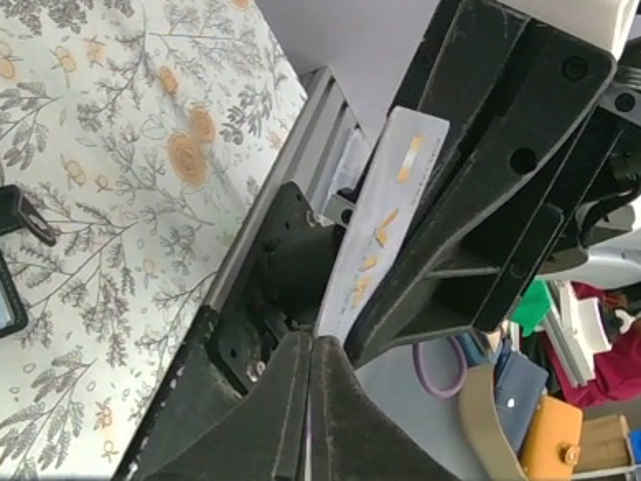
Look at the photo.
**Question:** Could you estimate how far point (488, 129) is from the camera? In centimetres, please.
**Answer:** 21.9 centimetres

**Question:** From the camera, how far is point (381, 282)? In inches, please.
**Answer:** 7.5 inches

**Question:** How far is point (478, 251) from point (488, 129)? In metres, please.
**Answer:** 0.043 metres

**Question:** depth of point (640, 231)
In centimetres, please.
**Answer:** 42.3 centimetres

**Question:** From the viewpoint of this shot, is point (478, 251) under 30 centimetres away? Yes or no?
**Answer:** yes

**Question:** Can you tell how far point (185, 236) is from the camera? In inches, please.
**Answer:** 17.9 inches

